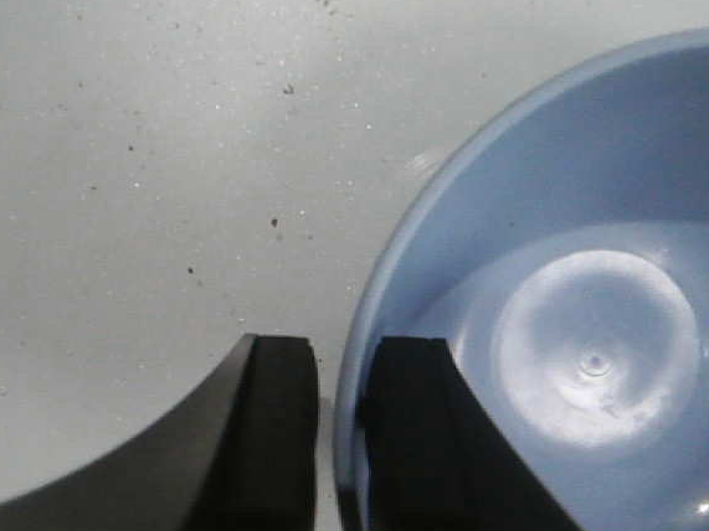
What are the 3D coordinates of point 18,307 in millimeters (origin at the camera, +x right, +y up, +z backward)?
(-84, -10, -153)

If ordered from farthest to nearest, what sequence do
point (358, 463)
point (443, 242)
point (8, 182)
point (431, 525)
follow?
1. point (8, 182)
2. point (443, 242)
3. point (358, 463)
4. point (431, 525)

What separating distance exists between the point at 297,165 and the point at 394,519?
10.0 centimetres

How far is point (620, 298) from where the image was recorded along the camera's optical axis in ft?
0.51

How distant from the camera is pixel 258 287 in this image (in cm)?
15.5

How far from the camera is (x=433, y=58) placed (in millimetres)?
154

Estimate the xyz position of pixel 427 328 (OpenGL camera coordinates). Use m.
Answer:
(0.018, -0.015, -0.149)

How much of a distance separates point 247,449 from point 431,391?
31 mm

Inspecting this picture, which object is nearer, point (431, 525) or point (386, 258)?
point (431, 525)

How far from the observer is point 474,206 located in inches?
5.02

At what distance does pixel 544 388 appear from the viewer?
0.16m

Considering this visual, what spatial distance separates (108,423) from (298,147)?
0.279 ft

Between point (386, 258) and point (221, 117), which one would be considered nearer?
point (386, 258)

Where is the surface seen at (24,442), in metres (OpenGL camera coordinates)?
(-0.083, -0.044, -0.155)

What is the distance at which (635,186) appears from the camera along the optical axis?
0.14 m

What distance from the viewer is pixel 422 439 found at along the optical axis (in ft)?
0.28

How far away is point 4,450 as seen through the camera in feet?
0.51

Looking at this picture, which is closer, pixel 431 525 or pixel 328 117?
pixel 431 525

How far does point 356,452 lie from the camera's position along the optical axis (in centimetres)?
10.1

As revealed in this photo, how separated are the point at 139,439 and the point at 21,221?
3.83 inches

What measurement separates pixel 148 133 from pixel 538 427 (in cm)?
12.3

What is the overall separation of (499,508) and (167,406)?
10.5 cm

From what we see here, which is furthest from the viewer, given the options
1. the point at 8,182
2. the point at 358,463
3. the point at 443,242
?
the point at 8,182
